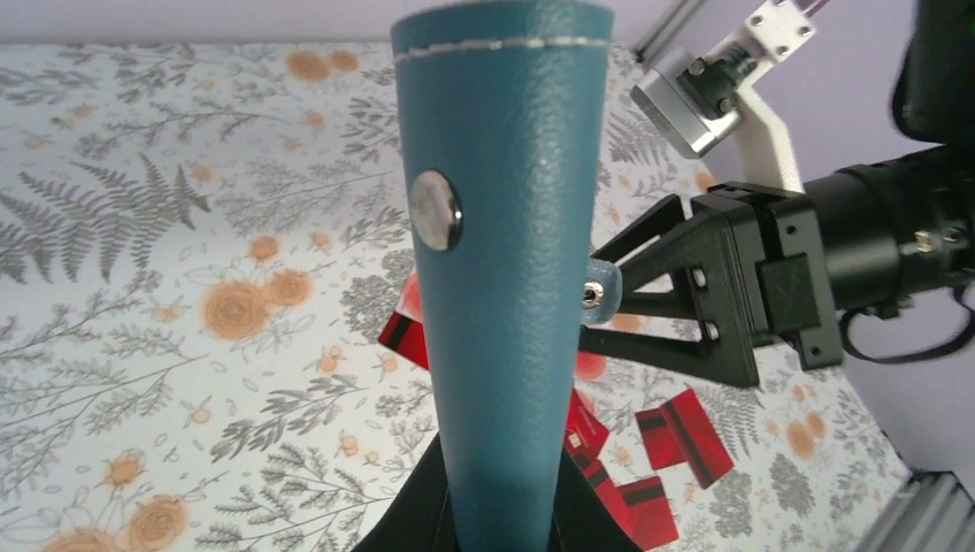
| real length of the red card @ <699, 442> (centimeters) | 8.6 |
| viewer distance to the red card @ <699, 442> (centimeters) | 49.0 |
